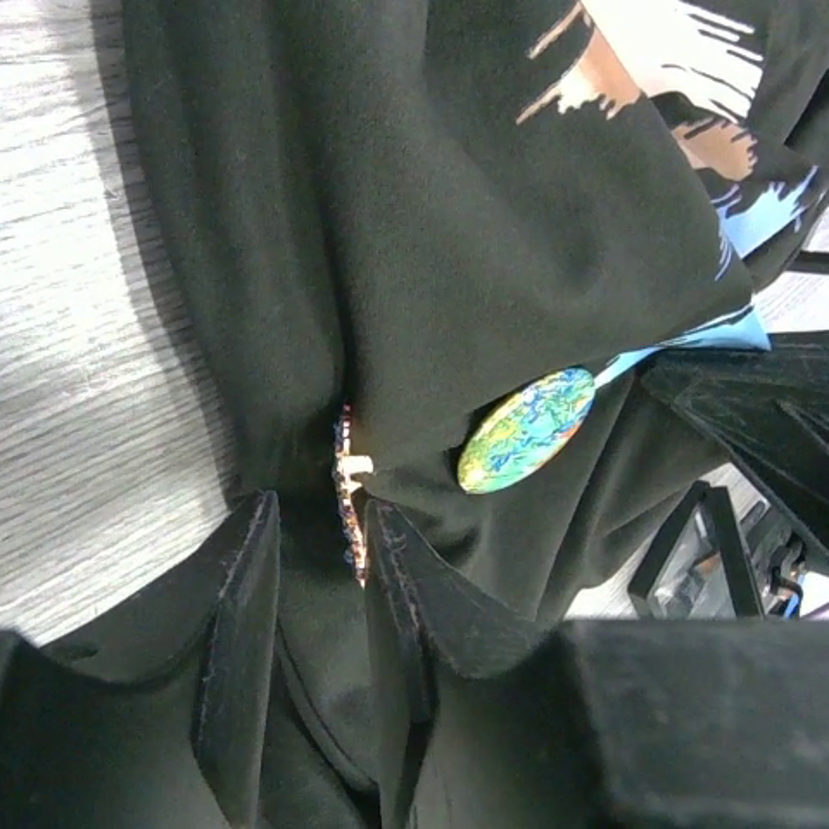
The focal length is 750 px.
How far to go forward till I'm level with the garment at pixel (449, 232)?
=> 1.3 inches
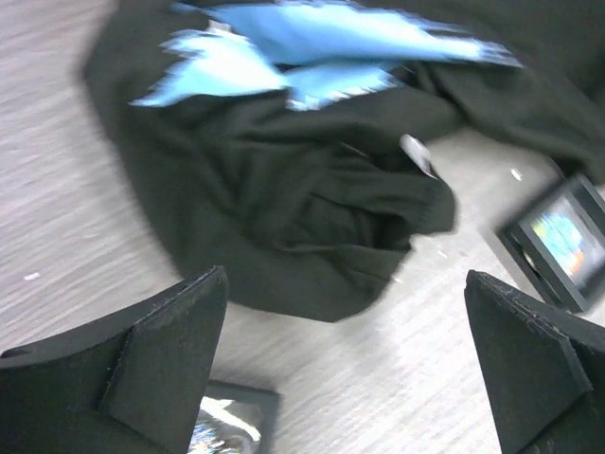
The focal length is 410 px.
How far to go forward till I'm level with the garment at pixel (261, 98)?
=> 3.4 inches
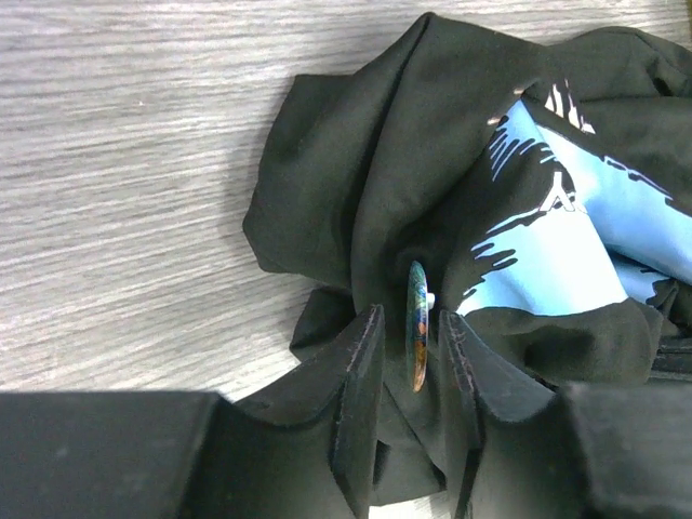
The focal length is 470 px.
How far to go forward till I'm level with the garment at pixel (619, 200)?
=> 1.9 inches
